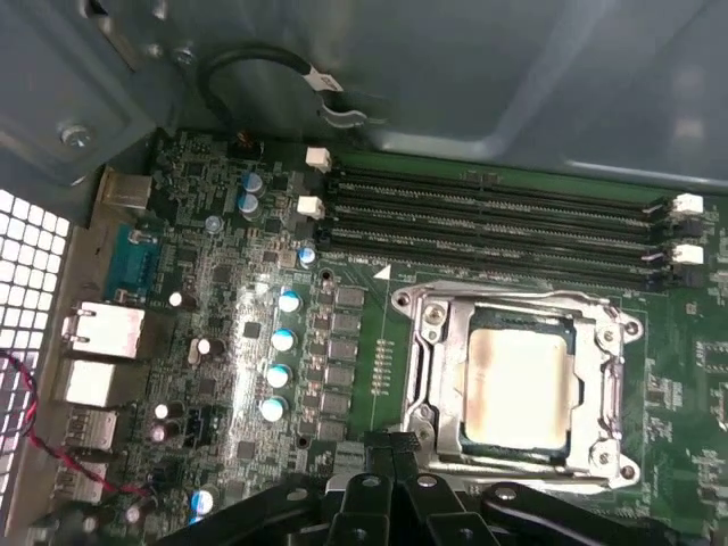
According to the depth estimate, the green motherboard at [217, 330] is 18.5 centimetres from the camera.
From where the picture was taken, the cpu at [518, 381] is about 17.4 centimetres away.
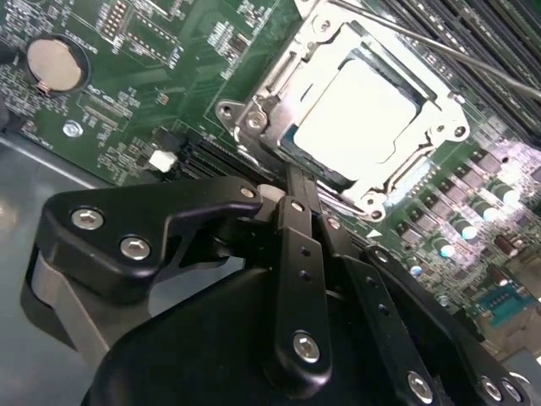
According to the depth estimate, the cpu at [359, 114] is 14.6 centimetres from the camera.
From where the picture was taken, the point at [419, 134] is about 15.3 centimetres away.
